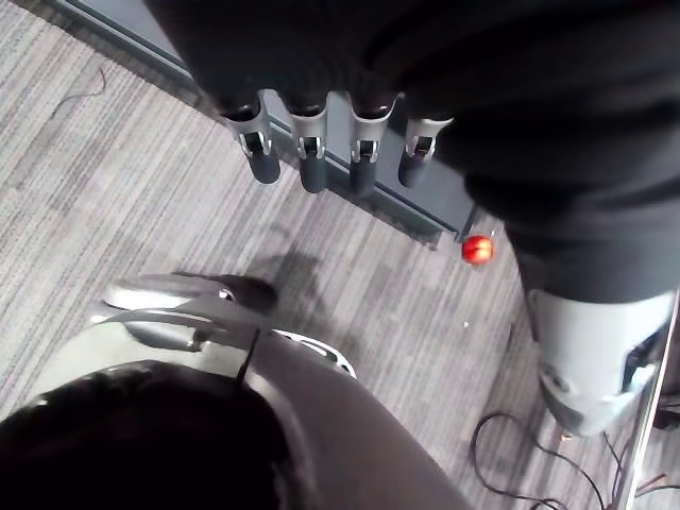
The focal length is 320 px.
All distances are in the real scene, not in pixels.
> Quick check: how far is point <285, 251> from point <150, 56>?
about 332mm
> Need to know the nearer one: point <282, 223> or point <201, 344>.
point <201, 344>
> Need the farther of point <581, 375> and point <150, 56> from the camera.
point <150, 56>
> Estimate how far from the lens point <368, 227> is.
about 617mm
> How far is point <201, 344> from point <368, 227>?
about 497mm
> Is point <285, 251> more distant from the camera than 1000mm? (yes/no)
no
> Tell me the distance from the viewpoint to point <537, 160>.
about 60mm
